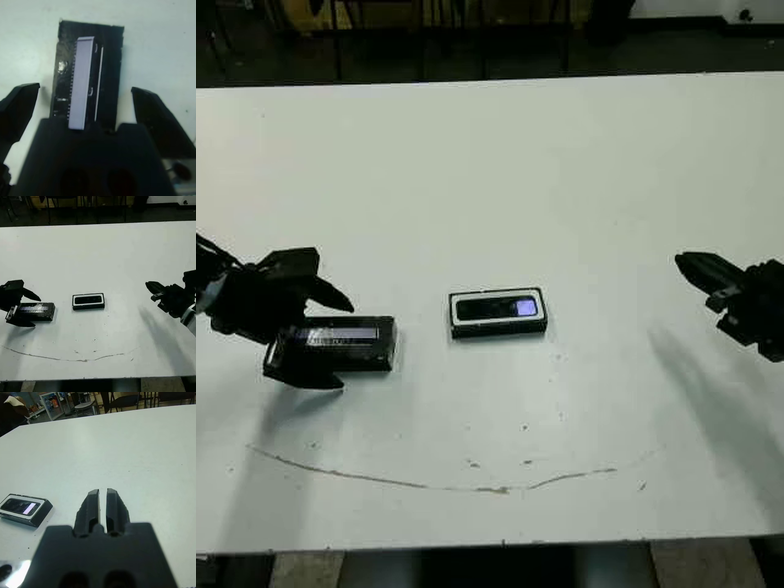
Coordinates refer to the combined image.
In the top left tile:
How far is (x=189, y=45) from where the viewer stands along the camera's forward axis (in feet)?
0.46

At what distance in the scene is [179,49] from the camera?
0.14m

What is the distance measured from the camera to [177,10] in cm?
14.0

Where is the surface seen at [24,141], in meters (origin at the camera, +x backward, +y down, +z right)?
(-0.116, 0.045, -0.075)

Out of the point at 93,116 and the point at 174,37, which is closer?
the point at 93,116

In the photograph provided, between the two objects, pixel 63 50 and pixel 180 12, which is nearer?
pixel 63 50

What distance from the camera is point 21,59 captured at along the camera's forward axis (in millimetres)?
117

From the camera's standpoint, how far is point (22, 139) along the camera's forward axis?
0.12 metres

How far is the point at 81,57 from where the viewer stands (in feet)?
0.33

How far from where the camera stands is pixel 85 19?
127 mm

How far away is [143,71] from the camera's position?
133 mm

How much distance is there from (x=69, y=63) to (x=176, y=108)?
119 mm

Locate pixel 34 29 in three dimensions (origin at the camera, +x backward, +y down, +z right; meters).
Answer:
(-0.120, -0.072, -0.066)

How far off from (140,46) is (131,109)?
6.7 cm

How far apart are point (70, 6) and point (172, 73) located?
5.07 inches

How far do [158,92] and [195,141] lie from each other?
6.6 centimetres
